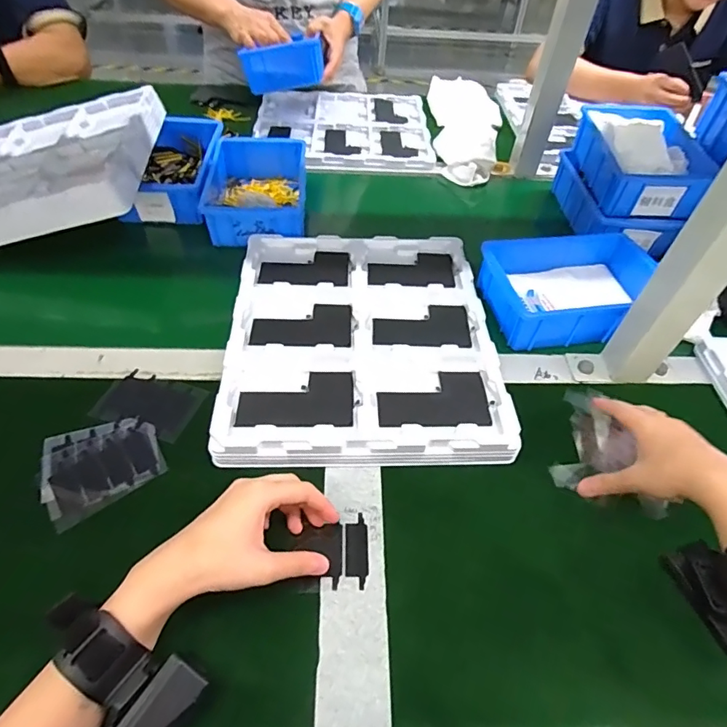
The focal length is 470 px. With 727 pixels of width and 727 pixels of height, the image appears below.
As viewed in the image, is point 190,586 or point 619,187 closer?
point 190,586

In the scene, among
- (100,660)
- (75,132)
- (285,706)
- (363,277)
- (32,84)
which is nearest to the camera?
(100,660)

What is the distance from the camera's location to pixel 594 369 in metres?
0.52

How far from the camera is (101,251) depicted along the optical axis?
657 millimetres

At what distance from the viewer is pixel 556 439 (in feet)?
1.51

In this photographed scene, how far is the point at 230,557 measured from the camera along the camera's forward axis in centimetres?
32.1

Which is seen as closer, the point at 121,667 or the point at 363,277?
the point at 121,667

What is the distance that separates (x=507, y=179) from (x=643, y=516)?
58.0 cm

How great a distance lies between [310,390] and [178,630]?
0.717ft

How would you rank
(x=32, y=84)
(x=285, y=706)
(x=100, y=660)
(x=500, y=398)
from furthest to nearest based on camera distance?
(x=32, y=84)
(x=500, y=398)
(x=285, y=706)
(x=100, y=660)

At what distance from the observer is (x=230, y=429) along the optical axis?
1.357 ft

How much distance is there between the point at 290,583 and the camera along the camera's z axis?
0.36 metres

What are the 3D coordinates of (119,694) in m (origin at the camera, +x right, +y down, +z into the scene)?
(-0.148, 0.200, 0.285)

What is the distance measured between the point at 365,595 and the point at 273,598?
0.07 metres

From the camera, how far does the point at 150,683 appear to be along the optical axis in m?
0.28

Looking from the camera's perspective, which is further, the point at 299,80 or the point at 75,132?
the point at 299,80

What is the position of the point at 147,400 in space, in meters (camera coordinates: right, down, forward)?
(-0.214, 0.037, 0.465)

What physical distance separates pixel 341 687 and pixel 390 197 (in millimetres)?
1209

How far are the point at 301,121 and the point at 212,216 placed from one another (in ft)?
1.26

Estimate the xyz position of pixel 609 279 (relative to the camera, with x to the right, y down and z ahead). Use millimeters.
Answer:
(316, -108, 605)

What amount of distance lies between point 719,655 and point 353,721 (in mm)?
260

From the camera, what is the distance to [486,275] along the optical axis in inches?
22.26

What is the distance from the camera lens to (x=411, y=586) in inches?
14.39
